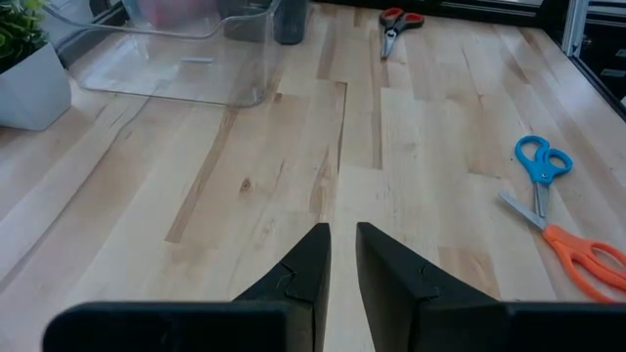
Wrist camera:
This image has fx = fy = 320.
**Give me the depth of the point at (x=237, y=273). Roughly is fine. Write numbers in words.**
nine inches

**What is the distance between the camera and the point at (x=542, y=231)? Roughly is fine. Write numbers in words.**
eleven inches

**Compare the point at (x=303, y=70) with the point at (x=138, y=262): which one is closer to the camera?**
the point at (x=138, y=262)

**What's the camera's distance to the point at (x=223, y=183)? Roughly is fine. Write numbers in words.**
eleven inches

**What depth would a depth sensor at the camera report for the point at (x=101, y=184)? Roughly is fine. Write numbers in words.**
eleven inches

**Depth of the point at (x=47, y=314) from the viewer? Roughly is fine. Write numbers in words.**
eight inches

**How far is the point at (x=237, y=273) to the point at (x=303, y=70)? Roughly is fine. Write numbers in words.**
twelve inches

